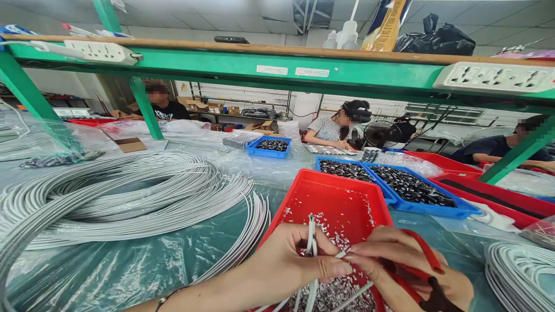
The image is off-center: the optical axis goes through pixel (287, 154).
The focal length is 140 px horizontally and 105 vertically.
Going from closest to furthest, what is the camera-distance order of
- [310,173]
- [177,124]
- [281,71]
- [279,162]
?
[281,71]
[310,173]
[279,162]
[177,124]

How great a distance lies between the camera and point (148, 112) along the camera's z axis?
2.555 feet

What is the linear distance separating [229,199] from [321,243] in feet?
1.194

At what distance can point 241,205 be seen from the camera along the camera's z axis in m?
0.411

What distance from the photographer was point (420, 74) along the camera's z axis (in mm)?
277

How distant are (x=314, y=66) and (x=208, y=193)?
55.6 cm

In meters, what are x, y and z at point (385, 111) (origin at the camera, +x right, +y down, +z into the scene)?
(1.980, -1.158, 2.733)

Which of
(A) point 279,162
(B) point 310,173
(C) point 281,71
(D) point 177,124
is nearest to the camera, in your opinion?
(C) point 281,71

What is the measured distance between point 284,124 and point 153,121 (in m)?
1.955

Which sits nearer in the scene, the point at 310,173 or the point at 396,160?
the point at 310,173

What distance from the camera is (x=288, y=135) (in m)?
2.453

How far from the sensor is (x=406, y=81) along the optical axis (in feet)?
0.938

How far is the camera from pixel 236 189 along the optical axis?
47.6 centimetres

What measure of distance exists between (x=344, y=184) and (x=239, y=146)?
69.3 cm

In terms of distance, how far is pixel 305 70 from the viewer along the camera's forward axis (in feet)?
1.007

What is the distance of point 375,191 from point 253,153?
2.097 feet

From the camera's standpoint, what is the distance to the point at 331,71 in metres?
0.300

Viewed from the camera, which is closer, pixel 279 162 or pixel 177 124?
pixel 279 162

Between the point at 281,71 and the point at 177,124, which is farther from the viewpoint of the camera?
the point at 177,124

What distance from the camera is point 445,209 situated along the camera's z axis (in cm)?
45.1

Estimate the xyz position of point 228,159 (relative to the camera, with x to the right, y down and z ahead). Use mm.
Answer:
(-312, 33, 705)

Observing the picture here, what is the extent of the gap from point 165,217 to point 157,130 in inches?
34.03

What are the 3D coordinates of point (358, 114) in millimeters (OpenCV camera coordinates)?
(473, -365, 911)
